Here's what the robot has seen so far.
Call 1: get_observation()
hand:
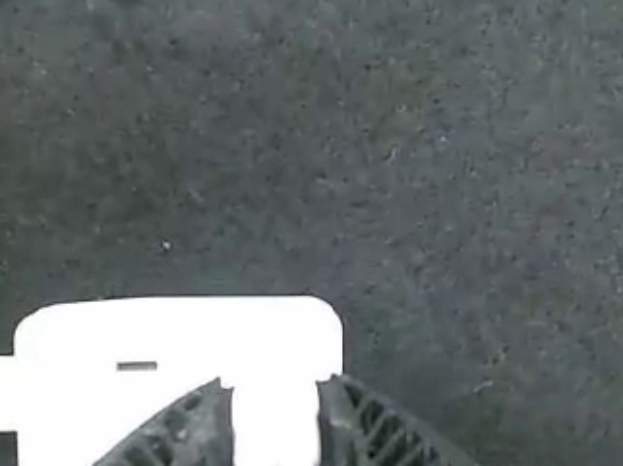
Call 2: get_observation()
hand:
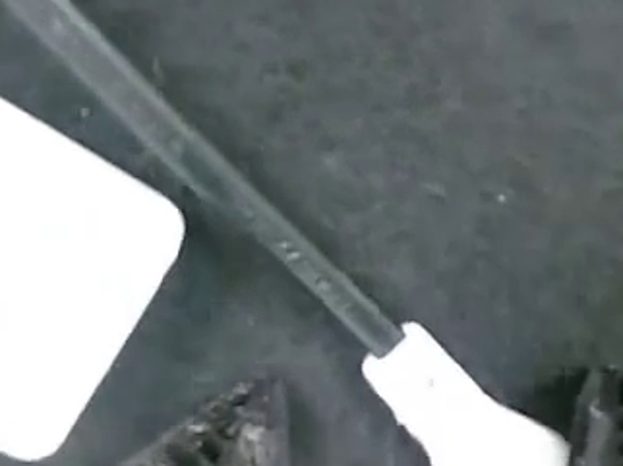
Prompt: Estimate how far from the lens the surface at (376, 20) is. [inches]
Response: 4.2

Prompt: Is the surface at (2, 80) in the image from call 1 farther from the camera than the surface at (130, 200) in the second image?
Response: Yes

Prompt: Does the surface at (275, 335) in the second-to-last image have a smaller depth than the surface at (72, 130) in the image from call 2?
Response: No

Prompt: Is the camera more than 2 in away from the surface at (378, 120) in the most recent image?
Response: Yes

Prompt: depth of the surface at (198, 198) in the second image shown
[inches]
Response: 4.3

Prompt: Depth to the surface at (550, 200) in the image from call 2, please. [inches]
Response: 4.5

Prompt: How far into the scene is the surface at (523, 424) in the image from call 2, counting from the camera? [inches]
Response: 4.6

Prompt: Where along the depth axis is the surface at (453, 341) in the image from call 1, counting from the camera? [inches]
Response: 6.1

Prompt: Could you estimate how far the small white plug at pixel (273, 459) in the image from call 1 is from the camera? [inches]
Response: 4.8

